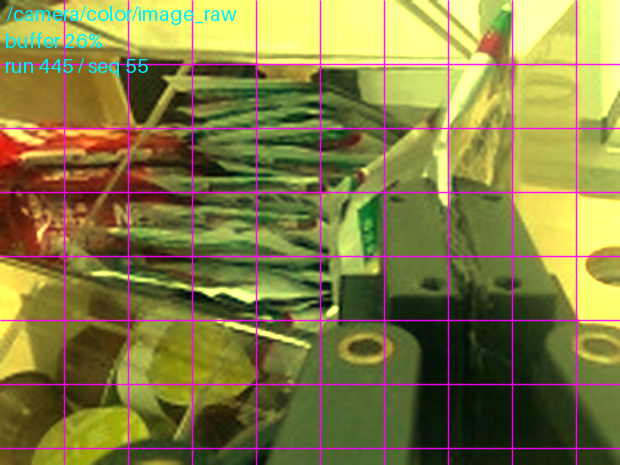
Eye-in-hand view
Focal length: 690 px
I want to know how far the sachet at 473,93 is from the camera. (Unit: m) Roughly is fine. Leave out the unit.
0.13
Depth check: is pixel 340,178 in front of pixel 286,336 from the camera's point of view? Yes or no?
no
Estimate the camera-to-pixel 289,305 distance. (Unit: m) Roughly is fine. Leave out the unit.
0.20
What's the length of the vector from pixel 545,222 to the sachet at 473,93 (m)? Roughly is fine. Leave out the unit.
0.12
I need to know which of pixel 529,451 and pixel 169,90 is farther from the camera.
pixel 169,90
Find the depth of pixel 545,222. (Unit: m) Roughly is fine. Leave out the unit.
0.24
